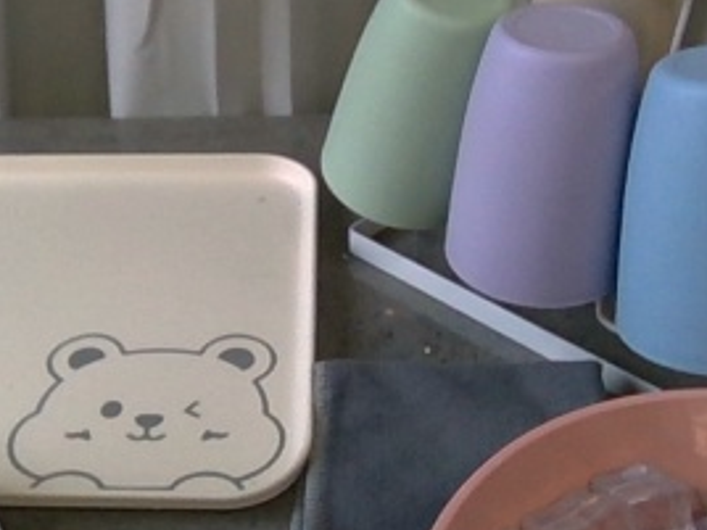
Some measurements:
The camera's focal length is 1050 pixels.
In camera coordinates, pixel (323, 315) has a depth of 0.509 meters.
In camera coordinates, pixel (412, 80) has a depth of 0.435 meters.
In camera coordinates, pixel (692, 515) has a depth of 0.313 meters.
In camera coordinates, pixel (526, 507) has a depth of 0.309 meters.
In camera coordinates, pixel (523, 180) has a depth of 0.406 meters.
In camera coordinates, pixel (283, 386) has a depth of 0.460 meters.
